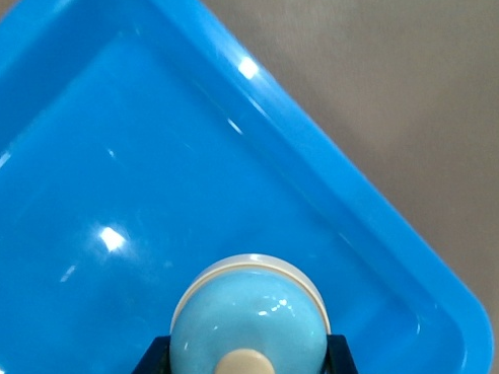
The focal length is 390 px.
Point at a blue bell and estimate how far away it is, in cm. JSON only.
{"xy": [248, 342], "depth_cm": 12.6}
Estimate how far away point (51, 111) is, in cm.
18.9
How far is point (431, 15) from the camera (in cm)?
19.5
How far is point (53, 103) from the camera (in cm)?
18.8
